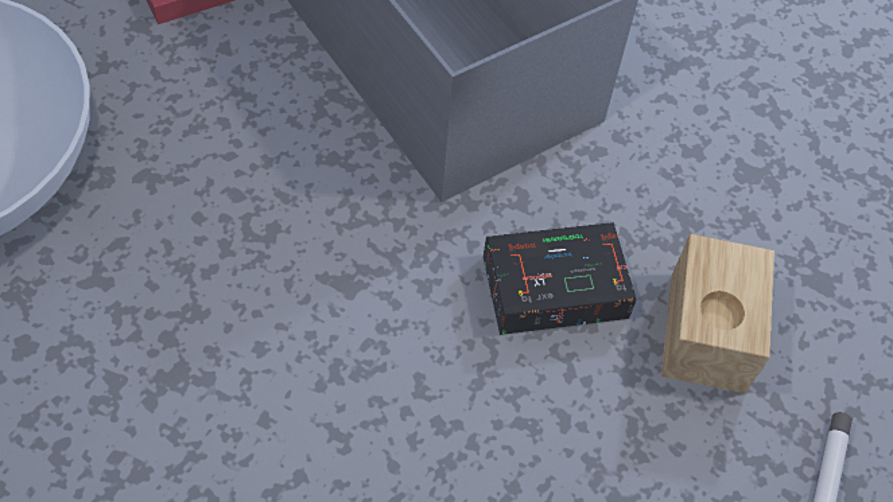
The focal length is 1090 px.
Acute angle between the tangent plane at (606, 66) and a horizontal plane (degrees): 90
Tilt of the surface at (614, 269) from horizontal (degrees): 0
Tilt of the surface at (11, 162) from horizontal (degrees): 3
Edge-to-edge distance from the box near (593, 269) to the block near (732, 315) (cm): 2.2
